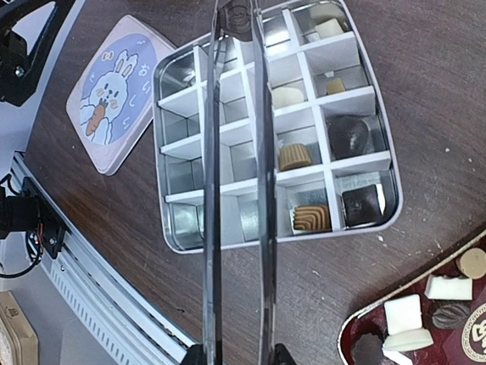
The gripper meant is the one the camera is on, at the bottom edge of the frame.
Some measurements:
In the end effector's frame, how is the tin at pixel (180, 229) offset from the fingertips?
left by 4.7 centimetres, down by 3.1 centimetres, forward by 14.8 centimetres
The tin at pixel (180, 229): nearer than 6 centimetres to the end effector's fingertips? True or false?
false
